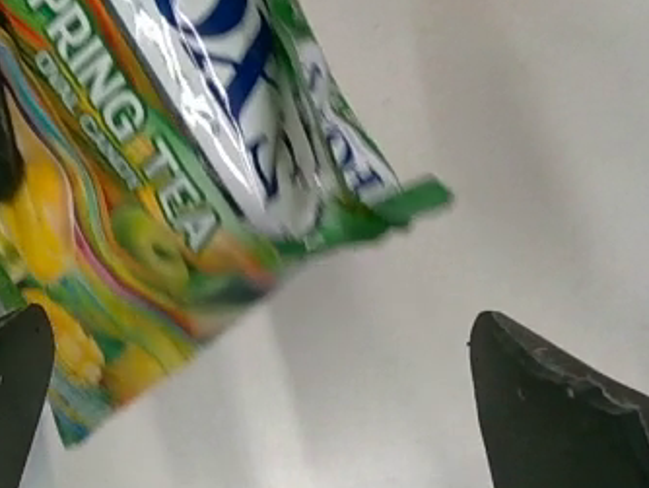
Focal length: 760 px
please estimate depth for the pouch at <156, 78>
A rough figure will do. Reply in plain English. The camera depth at the pouch at <156, 78> is 16 cm.
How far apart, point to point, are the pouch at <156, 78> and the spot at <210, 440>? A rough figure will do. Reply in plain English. The pouch at <156, 78> and the spot at <210, 440> sit about 25 cm from each other.
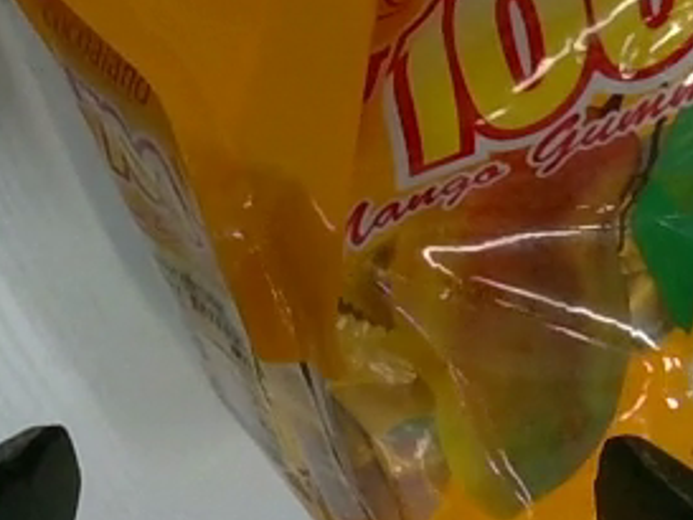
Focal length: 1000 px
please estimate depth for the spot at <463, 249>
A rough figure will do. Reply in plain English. The camera depth at the spot at <463, 249> is 15 cm.
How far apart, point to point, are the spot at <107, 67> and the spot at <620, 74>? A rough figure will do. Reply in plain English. The spot at <107, 67> and the spot at <620, 74> sit about 6 cm from each other.
